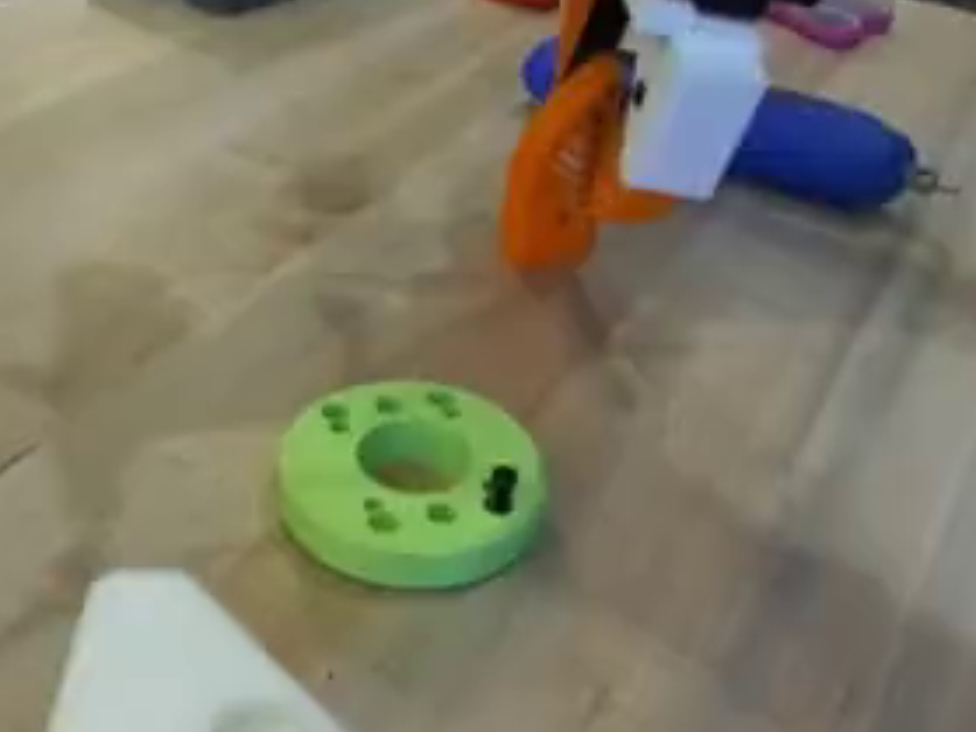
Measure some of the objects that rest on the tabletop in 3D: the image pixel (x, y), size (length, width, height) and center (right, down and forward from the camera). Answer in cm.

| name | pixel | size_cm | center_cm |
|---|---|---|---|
| green ring | [404, 485] | [8.4, 8.2, 2.4] | [-2.7, 4.0, 41.8] |

